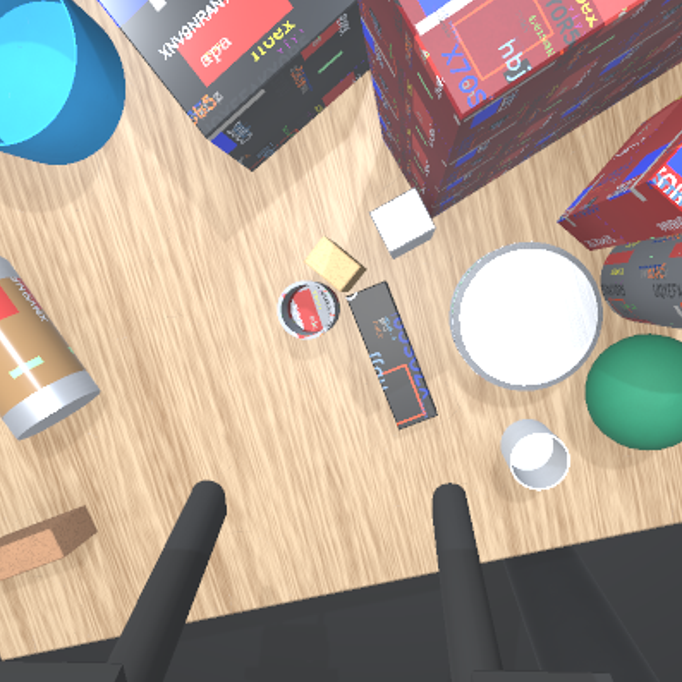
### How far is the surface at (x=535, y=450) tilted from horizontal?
roughly 0°

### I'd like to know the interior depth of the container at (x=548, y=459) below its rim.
roughly 4 cm

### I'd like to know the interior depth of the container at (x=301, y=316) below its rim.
roughly 3 cm

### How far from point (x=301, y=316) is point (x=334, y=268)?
roughly 6 cm

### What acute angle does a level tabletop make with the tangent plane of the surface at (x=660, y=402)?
roughly 8°

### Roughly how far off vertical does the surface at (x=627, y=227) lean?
roughly 0°

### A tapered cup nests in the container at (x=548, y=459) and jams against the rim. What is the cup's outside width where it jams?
roughly 3 cm

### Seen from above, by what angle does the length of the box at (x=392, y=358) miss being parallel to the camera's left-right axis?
roughly 68°

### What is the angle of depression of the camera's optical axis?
roughly 82°

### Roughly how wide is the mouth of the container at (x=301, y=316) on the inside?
roughly 3 cm

